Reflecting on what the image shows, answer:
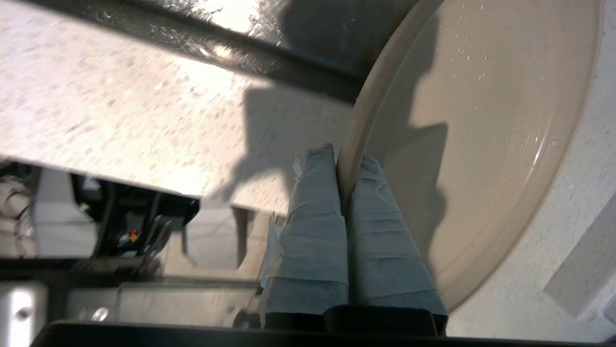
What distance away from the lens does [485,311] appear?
1.098 feet

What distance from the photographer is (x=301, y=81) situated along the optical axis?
215 millimetres

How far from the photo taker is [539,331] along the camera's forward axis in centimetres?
35.1

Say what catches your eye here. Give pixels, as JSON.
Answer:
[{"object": "white plate", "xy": [481, 145]}, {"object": "speckled counter", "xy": [120, 120]}]
